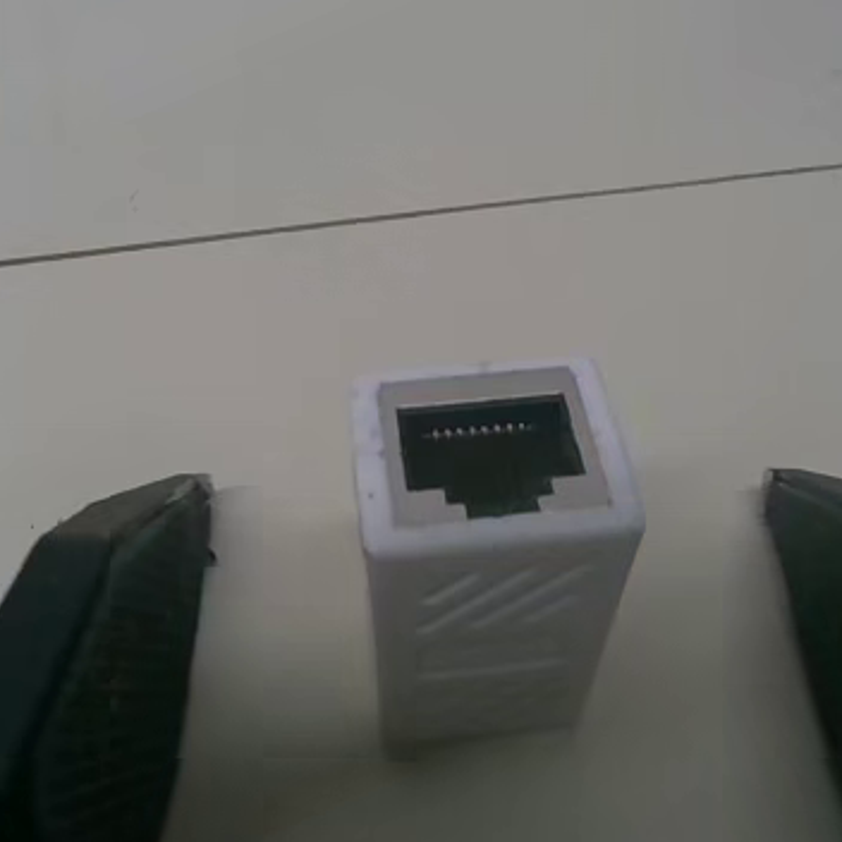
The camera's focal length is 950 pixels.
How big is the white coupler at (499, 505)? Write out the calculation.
Real size ≈ 3.6 cm
Edges: (486, 370), (523, 731)
Size in pixels = √((523 − 486)² + (731 − 370)²) = 363 px
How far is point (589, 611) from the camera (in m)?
0.082
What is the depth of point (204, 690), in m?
0.094
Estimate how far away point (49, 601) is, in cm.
6.7
